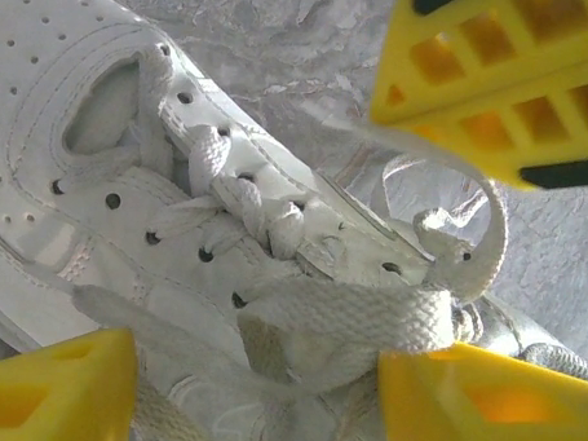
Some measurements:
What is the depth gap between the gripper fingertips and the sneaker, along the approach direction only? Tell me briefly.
Roughly 0.038 m ahead of the tips.
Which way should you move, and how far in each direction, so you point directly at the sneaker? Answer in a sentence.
Move 0.043 m to the left and 0.017 m up.
